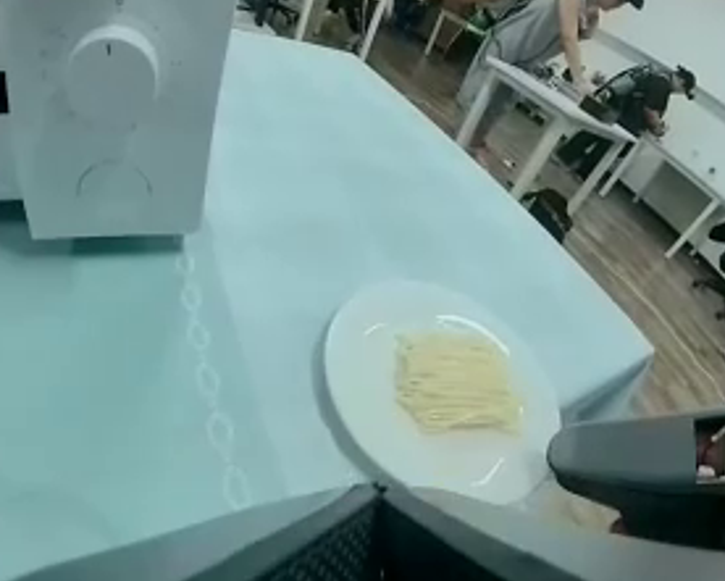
Could you estimate how far the plate located at (x=371, y=377) is from the camera? In centimeters, please. Digits only.
21.3

How far is the surface at (x=374, y=298) from me, looking through this camera? In centimeters, please. Digits only.
25.6

If I'm looking through this camera, how far away is the surface at (x=95, y=319)? In centimeters, please. Digits only.
18.1

How far from the camera would you say the surface at (x=589, y=48) is? In centimeters, please. Digits only.
395.5

